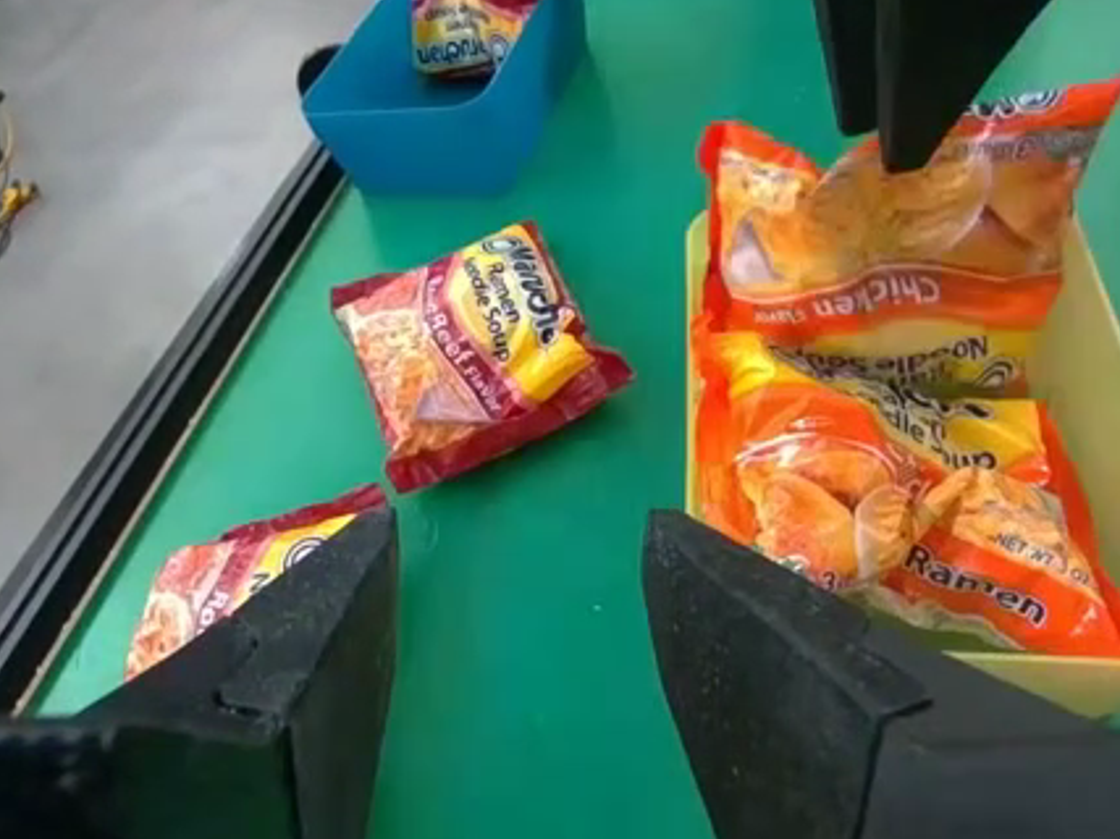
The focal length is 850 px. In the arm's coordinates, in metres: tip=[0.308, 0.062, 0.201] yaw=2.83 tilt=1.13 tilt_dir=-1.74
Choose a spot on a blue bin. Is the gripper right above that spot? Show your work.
Blue bin: at (423, 137)
Where the gripper would land: below the picture
Gap right in the picture ≈ -0.067 m
Gap up in the picture ≈ 0.366 m
Picture right, in the arm's axes = (cos(yaw), sin(yaw)) = (cos(2.83), sin(2.83)) = (-0.952, 0.307)
Picture up, in the arm's axes = (-sin(yaw), cos(yaw)) = (-0.307, -0.952)
Move = gap right * picture right + gap up * picture up = -0.067 * (-0.952, 0.307) + 0.366 * (-0.307, -0.952) = (-0.049, -0.369) m
Goal = tip + move = (0.308, 0.062) + (-0.049, -0.369) = (0.259, -0.307) m
Distance to move = sqrt((-0.049)^2 + (-0.369)^2) = 0.372 m
Lined up (within 0.02 m)? 0.372 >= 0.02, so no
